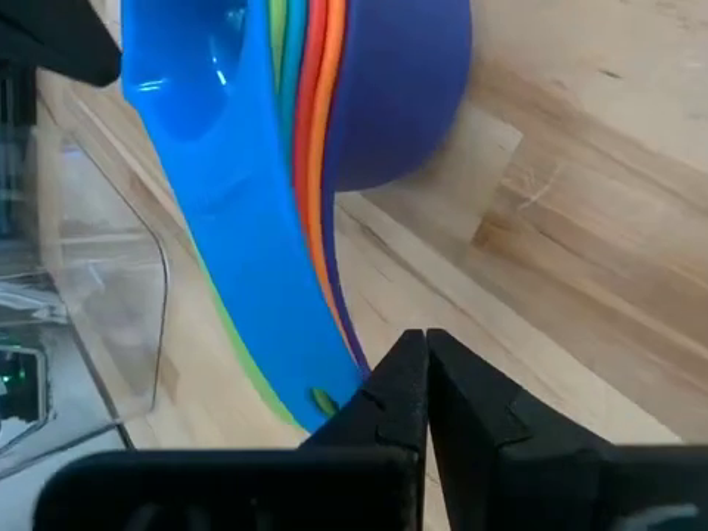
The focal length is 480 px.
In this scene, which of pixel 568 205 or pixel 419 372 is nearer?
pixel 419 372

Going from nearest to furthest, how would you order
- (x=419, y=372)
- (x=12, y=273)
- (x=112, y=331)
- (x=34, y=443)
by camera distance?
(x=419, y=372) → (x=34, y=443) → (x=112, y=331) → (x=12, y=273)

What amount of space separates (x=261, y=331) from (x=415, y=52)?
2.98 inches

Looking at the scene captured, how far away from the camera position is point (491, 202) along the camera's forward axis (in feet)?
0.441

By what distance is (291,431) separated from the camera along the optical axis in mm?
228

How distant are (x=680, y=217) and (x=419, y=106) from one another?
67mm

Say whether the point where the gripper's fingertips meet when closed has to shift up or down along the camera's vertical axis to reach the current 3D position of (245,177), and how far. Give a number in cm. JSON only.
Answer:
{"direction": "up", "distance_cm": 3.7}

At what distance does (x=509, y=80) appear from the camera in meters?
0.126

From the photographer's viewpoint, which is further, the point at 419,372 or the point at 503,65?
the point at 503,65

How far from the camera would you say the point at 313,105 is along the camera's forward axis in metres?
0.092

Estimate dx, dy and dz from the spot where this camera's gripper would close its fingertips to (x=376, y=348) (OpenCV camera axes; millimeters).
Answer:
(-8, 12, 69)

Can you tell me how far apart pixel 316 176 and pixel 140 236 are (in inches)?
10.96

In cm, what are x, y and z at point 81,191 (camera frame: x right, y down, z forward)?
(-23.2, -6.4, 42.1)

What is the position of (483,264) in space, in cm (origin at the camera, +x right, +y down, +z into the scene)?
(3.8, 0.0, 13.9)

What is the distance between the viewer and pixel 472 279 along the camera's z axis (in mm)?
142

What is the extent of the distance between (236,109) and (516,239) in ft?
0.261

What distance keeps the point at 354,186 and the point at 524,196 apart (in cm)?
4.7

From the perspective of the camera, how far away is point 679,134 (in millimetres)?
98

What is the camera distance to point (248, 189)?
0.333 feet

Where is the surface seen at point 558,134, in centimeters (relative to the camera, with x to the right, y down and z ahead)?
(5.2, -3.3, 11.8)

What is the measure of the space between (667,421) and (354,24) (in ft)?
0.366

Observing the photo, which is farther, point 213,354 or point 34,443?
point 34,443

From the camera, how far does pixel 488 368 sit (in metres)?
0.082

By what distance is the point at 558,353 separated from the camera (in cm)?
12.5

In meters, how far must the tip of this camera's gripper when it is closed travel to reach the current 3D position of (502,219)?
0.047

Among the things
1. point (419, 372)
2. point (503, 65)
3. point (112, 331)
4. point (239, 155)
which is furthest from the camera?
point (112, 331)

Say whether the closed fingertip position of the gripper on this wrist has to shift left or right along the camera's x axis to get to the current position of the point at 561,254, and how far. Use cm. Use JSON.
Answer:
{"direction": "right", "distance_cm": 3.7}
